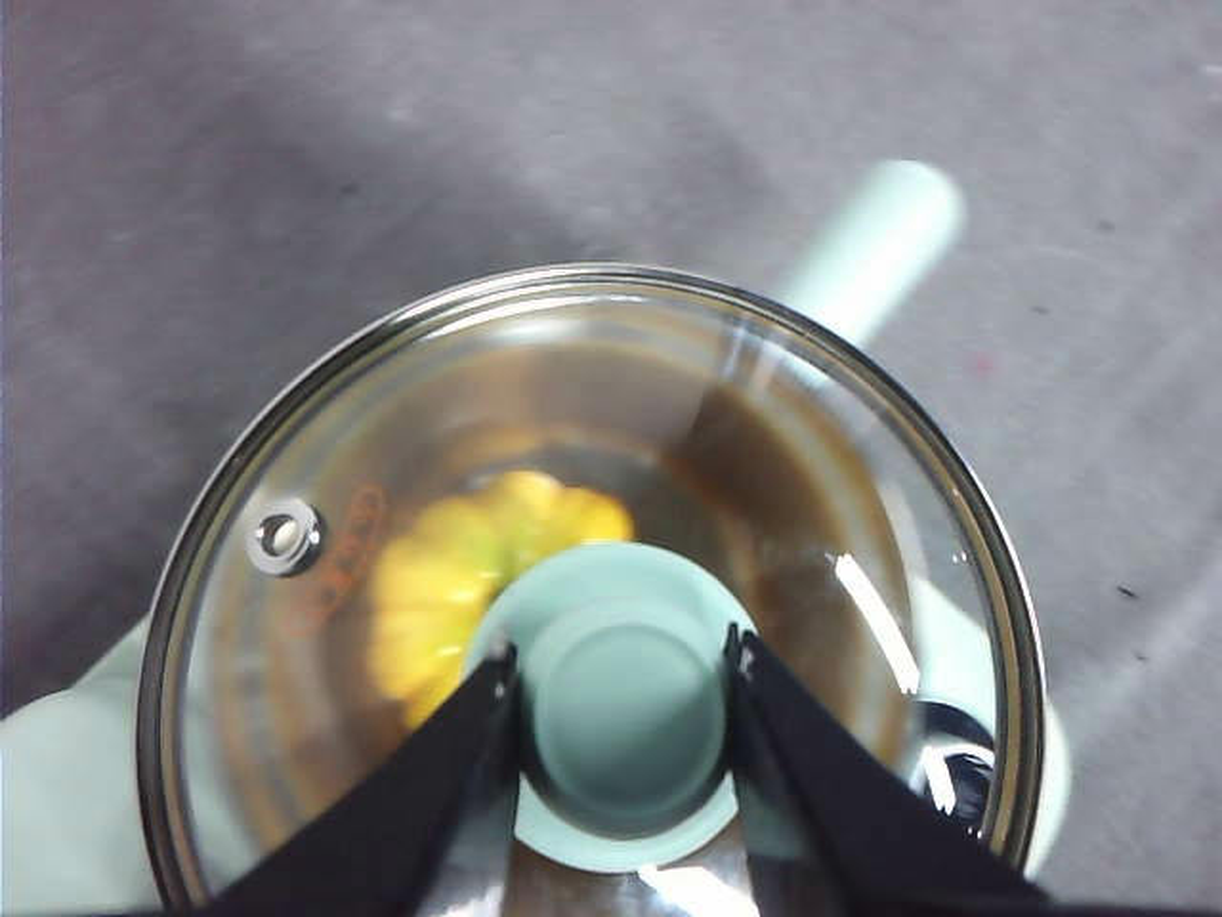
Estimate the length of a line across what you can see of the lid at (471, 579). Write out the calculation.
Actual size ≈ 15.8 cm
Opposite edges: (158, 595), (1011, 554)
Size in pixels = √((1011 − 158)² + (595 − 554)²) = 854 px
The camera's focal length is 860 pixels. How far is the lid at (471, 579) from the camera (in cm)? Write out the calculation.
Distance from the camera = focal length × actual size / size in pixels = 860 × 15.8 / 854 = 15.9 cm
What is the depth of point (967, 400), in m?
0.360
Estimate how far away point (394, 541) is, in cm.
16.8
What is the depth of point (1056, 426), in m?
0.362
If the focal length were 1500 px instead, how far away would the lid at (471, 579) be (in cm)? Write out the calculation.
Distance from the camera = focal length × actual size / size in pixels = 1500 × 15.8 / 854 = 27.8 cm
